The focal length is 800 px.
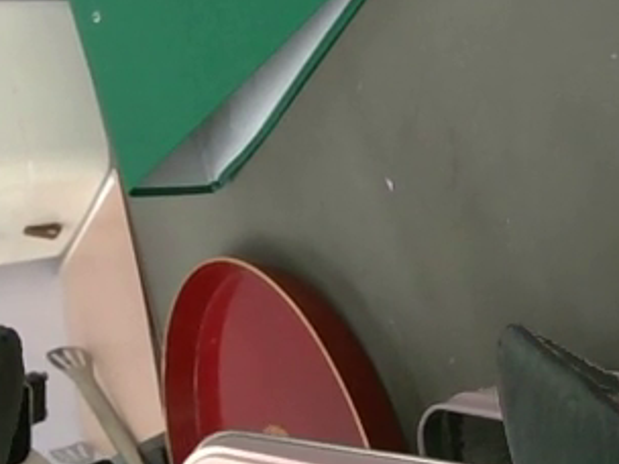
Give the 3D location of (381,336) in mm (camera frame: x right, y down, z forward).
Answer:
(37, 54, 413)

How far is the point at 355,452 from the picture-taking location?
24.5 centimetres

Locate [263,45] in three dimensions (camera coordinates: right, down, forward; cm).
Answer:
(-2.3, -9.3, 40.0)

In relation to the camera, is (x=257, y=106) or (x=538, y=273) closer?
(x=538, y=273)

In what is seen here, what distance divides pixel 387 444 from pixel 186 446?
286 mm

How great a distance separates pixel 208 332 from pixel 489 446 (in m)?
0.325

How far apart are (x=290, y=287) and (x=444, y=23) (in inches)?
6.86

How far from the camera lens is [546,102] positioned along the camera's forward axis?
0.991ft

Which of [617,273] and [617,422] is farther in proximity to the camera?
[617,273]

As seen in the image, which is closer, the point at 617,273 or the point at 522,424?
the point at 522,424

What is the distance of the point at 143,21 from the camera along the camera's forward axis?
47.0 centimetres

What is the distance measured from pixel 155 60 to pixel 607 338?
29.6cm

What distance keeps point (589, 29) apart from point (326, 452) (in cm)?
17.1

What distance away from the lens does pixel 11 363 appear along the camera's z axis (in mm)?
139

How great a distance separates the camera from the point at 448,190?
355 millimetres

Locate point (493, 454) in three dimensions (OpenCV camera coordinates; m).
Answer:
(0.068, 0.083, 0.299)

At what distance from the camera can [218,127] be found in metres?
0.509

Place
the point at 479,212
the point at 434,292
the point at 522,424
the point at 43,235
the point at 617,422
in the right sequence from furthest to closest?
the point at 43,235 → the point at 434,292 → the point at 479,212 → the point at 522,424 → the point at 617,422

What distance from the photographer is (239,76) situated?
0.412 m

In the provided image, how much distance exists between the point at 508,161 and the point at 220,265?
24.4 cm

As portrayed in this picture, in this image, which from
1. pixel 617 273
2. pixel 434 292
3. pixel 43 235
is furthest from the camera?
pixel 43 235

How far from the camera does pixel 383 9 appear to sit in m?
0.377

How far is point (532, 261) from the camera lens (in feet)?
1.047
